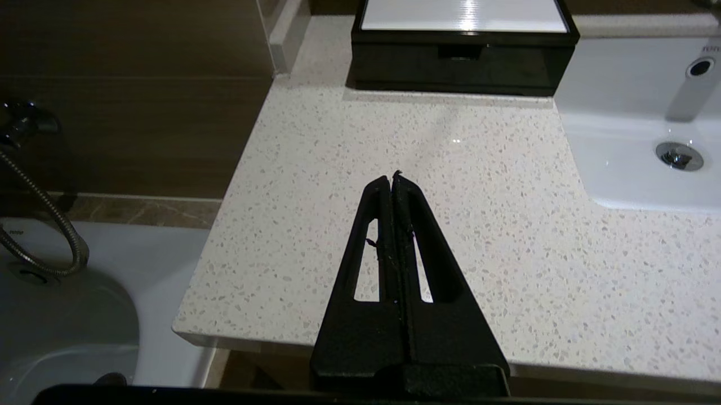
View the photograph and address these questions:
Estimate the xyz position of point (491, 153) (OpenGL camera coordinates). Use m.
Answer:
(0.123, 0.050, -0.351)

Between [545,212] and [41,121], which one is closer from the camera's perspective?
[545,212]

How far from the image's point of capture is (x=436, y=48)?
37.9 cm

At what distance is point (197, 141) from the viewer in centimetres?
55.1

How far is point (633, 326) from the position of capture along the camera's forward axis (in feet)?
0.78

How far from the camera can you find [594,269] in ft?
0.87

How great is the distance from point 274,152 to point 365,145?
0.09m

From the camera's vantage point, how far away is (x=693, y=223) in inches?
11.06

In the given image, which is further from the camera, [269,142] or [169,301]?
[169,301]

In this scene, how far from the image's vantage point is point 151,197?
67.1cm

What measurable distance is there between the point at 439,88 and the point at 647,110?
1.084ft

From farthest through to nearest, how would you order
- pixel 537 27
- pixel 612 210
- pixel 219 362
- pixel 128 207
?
1. pixel 128 207
2. pixel 219 362
3. pixel 537 27
4. pixel 612 210

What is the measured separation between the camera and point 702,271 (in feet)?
0.84

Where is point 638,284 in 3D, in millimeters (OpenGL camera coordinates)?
(192, -55, -255)

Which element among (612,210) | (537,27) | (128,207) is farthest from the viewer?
(128,207)

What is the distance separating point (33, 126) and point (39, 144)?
0.08m

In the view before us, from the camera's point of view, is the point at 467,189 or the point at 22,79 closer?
the point at 467,189

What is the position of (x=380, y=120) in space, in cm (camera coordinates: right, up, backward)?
(1.9, 9.2, -39.5)

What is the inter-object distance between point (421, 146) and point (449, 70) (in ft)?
0.32

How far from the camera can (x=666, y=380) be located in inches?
8.98

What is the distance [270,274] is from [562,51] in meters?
0.34

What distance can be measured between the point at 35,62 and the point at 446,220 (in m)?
0.55

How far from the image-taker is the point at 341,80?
0.45 metres
